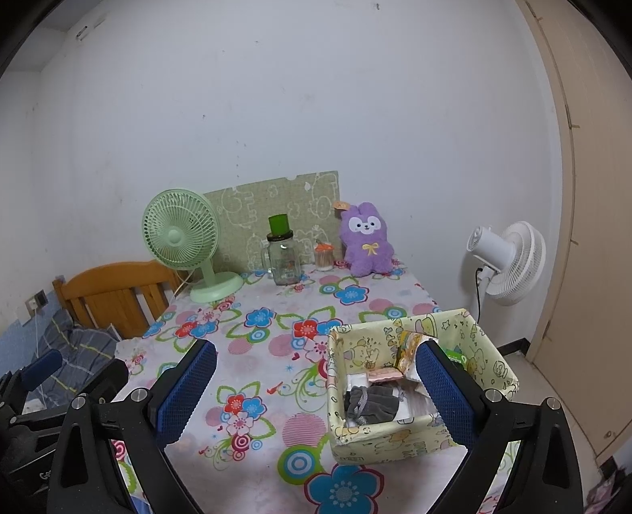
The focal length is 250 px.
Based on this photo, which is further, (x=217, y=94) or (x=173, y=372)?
(x=217, y=94)

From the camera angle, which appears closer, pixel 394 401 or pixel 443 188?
pixel 394 401

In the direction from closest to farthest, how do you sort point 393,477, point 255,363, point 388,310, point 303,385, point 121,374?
point 121,374 → point 393,477 → point 303,385 → point 255,363 → point 388,310

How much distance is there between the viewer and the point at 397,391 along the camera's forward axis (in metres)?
0.259

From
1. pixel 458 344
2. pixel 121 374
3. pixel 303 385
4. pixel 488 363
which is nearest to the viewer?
pixel 121 374

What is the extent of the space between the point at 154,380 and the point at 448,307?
3.251 feet

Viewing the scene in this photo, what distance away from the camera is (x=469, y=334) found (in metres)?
0.263

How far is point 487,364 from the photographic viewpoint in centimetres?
21.4

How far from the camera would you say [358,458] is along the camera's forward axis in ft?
0.591

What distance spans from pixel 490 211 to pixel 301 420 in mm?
910

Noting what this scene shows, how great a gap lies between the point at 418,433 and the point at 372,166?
0.697 m

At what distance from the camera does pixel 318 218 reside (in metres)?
0.759

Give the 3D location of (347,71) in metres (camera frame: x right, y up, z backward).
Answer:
(0.095, 0.572, -0.600)

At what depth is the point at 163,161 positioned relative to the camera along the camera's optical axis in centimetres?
66.7

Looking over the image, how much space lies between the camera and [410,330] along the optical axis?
0.979 ft

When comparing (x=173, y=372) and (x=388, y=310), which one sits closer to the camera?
(x=173, y=372)

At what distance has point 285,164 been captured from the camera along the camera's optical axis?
0.700 m

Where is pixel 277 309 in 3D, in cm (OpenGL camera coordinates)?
(-8.8, -12.0, -55.7)

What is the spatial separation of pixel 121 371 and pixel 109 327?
1109 millimetres

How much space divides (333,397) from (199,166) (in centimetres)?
74.6

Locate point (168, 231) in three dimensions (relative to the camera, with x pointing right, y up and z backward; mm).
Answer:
(-350, 65, -515)

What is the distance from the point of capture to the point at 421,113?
643 mm

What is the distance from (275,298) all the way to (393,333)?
1.219ft
